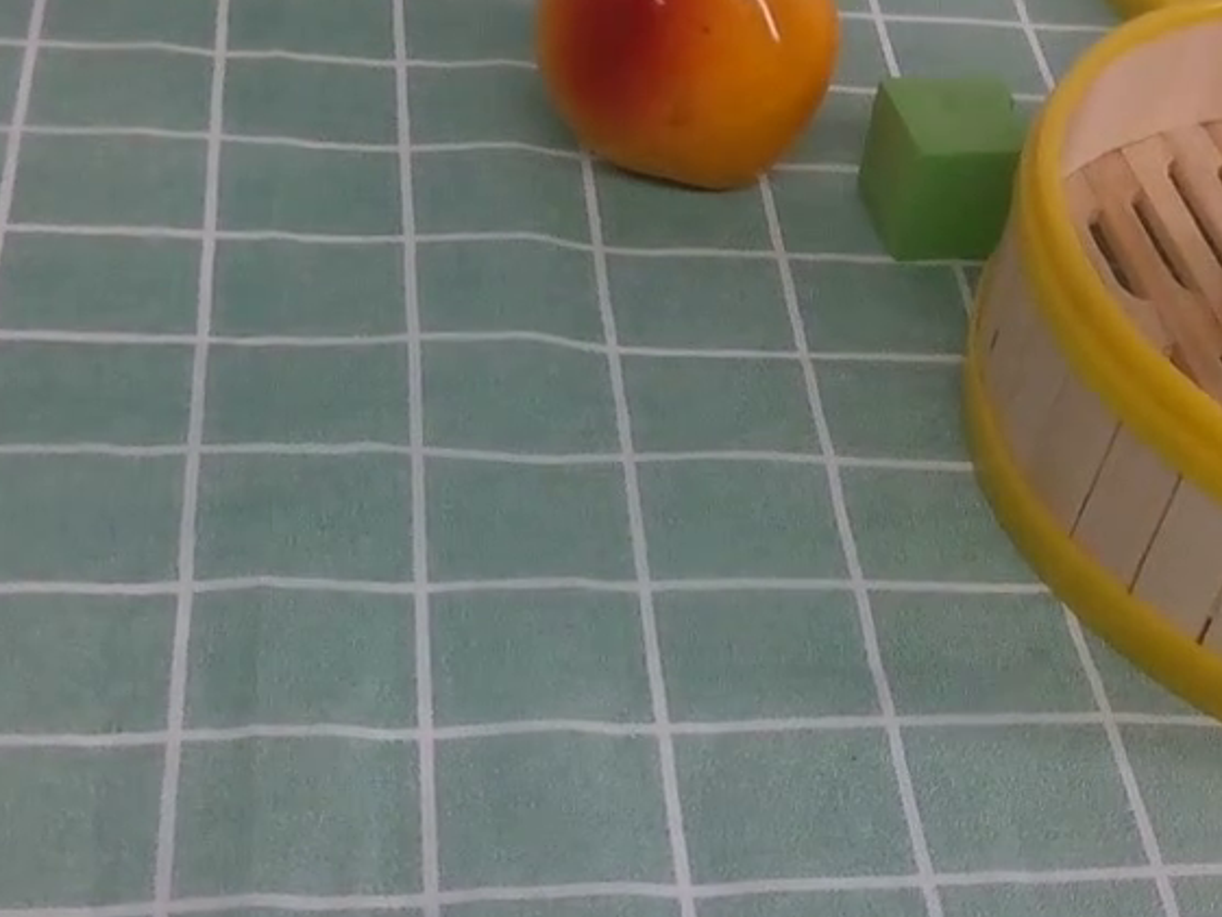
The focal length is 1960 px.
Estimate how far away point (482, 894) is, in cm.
36.6
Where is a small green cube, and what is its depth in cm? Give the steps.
Location: (944, 144)
Edge pixels: (942, 79), (942, 258)
Span in pixels = 258 - 79 = 179 px
Physical span ≈ 4.6 cm
Depth = focal length · physical span / span in pixels = 1960 · 4.6 / 179 = 50.4 cm
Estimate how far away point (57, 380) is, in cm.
44.4
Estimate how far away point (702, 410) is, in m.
0.467
